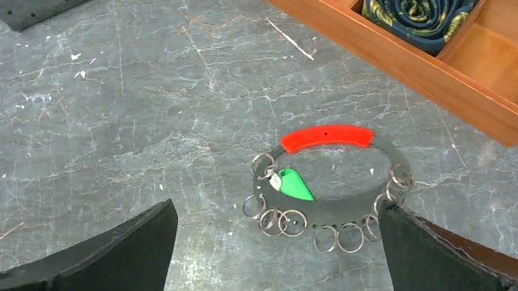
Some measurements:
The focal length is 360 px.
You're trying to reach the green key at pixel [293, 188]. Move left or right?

right

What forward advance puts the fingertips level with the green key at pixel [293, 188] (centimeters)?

10.3

